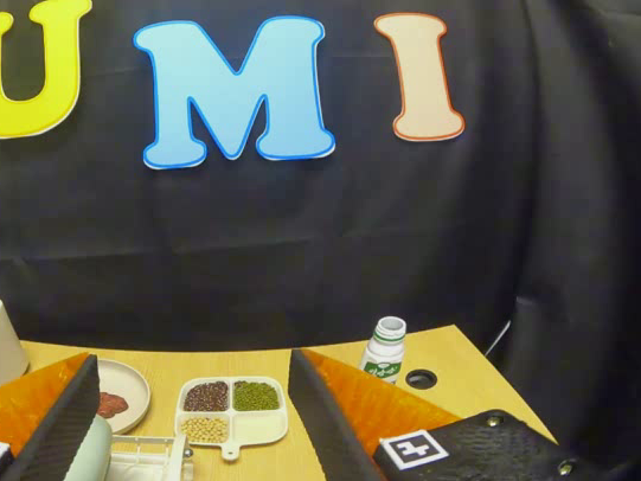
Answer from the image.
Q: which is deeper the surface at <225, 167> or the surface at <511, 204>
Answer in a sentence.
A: Of the surface at <225, 167> and the surface at <511, 204>, the one with the larger depth is the surface at <511, 204>.
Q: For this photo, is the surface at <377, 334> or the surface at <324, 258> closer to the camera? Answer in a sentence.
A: Weighing the surface at <377, 334> against the surface at <324, 258> for camera distance, the nearer is the surface at <377, 334>.
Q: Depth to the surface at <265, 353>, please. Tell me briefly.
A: The depth of the surface at <265, 353> is 674 mm.
